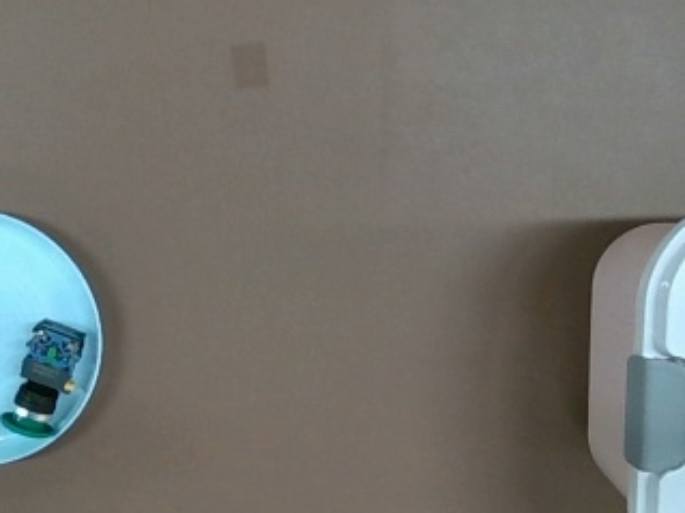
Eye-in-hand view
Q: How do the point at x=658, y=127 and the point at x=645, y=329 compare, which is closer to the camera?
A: the point at x=645, y=329
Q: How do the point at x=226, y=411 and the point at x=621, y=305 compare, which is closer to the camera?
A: the point at x=621, y=305
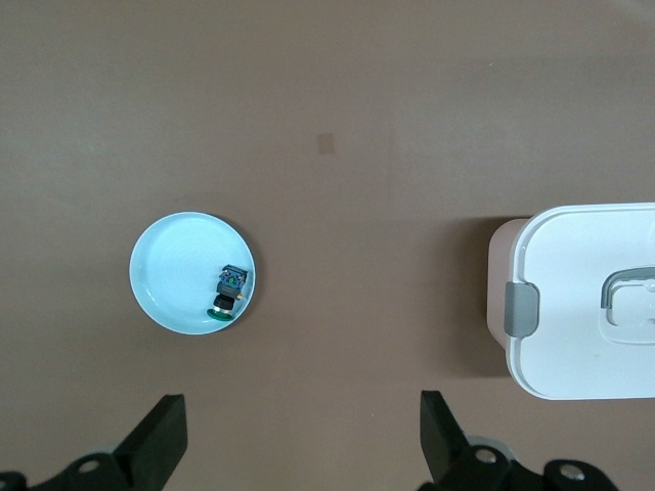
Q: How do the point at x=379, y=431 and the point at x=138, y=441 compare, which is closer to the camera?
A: the point at x=138, y=441
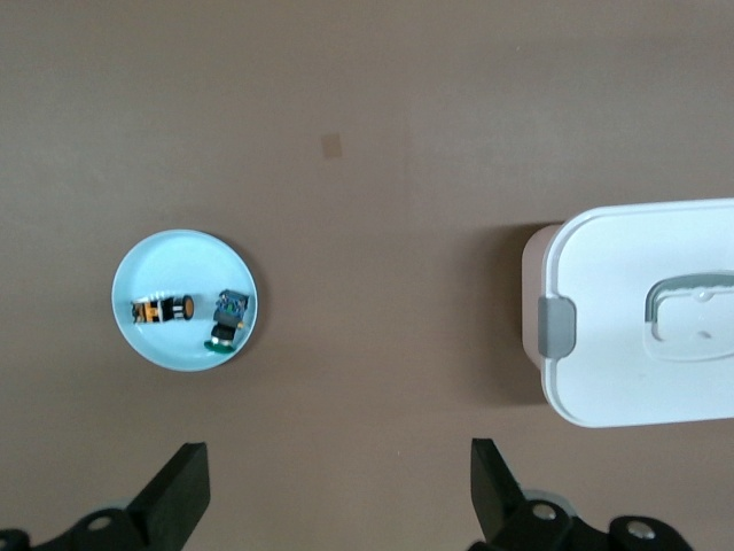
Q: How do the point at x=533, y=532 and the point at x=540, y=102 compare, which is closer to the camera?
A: the point at x=533, y=532
